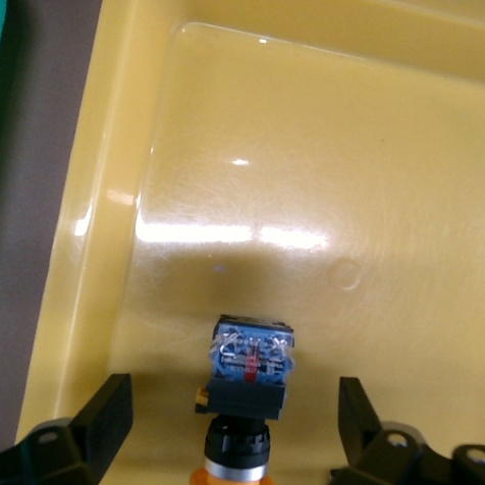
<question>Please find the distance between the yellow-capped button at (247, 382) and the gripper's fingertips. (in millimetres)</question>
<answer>5 millimetres.</answer>
